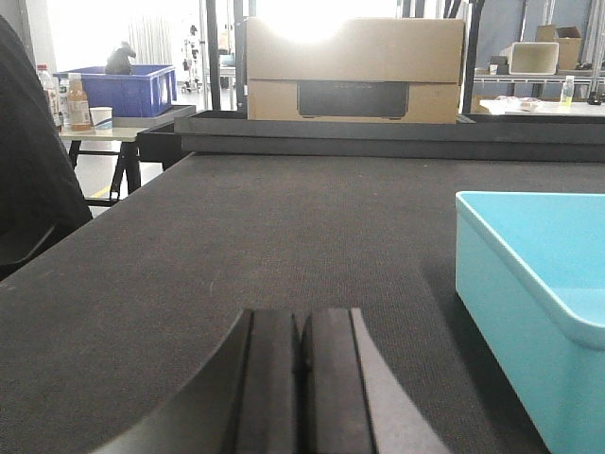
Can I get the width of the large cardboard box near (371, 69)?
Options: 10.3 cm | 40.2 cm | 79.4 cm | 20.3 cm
20.3 cm
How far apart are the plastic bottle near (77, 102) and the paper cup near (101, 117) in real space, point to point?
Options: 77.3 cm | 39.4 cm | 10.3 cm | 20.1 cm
10.3 cm
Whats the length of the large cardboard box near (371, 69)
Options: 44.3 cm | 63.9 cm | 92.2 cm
44.3 cm
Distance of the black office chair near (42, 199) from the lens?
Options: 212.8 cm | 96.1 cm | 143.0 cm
96.1 cm
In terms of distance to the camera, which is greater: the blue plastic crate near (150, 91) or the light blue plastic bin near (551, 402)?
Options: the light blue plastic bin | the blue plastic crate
the blue plastic crate
